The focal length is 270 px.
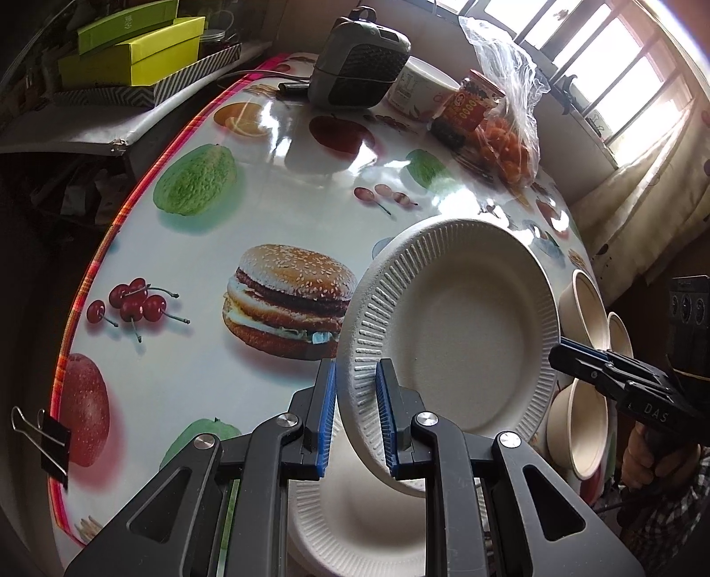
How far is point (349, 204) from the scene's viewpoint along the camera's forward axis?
238mm

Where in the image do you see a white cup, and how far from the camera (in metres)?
[422,90], 0.322 metres

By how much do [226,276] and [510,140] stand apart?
0.48 metres

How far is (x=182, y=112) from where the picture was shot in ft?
0.93

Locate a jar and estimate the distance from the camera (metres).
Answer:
(466, 111), 0.310 metres

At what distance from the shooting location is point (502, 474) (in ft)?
0.18

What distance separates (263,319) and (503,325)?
16.1 cm

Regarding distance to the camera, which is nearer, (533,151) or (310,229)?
(310,229)

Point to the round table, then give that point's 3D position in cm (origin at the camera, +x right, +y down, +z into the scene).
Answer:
[275, 187], at (-6.8, -9.7, 21.9)

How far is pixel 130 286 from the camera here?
14.4cm

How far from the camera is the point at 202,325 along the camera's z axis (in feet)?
0.52

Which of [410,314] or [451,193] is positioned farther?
[451,193]

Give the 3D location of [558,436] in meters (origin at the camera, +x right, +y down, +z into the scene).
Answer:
(0.208, 0.139, 0.190)

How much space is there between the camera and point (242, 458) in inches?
2.58

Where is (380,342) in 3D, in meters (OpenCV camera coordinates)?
(0.013, 0.022, 0.131)

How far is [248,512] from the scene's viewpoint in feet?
0.14

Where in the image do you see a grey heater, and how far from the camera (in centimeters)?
(359, 66), 23.4 centimeters

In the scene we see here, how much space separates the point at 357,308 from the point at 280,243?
10.5cm

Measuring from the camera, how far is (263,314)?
0.18m

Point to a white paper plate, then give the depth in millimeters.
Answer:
[461, 350], 152 millimeters

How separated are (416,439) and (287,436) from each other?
0.129 ft

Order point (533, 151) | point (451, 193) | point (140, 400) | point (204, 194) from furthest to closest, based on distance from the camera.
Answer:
point (533, 151)
point (451, 193)
point (204, 194)
point (140, 400)
